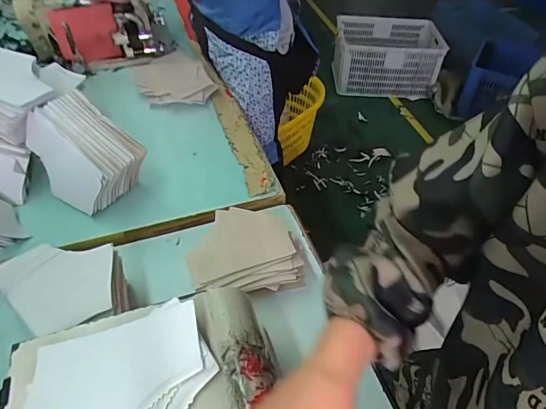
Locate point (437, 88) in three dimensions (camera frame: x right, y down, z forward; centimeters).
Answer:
(105.6, -74.2, 255.5)

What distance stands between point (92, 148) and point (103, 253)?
0.637 feet

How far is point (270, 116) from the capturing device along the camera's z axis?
101.3 centimetres

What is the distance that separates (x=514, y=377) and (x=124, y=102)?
2.713ft

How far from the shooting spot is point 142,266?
0.645 m

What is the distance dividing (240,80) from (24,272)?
0.579 meters

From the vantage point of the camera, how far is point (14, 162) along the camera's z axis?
0.685 meters

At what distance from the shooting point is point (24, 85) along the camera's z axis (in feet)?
2.244

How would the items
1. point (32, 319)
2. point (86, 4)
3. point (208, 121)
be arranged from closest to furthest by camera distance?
point (32, 319) < point (208, 121) < point (86, 4)

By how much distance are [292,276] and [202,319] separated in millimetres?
195

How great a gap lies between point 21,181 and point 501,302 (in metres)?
0.701

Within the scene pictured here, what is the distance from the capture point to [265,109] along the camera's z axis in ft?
3.239

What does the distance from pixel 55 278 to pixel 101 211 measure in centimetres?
18.6

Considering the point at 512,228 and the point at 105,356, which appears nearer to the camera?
the point at 512,228

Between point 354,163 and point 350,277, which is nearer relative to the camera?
point 350,277

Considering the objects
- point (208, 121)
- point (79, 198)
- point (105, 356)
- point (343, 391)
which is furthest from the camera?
point (208, 121)

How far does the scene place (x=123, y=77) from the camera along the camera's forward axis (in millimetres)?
926

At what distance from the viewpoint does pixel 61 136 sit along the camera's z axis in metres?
0.650

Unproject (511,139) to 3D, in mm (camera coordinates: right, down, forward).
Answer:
(151, -41, 248)

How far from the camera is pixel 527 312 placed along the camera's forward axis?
28.0 centimetres

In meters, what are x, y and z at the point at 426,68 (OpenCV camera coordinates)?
(0.986, -0.873, 2.560)

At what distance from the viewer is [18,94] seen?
0.665 metres
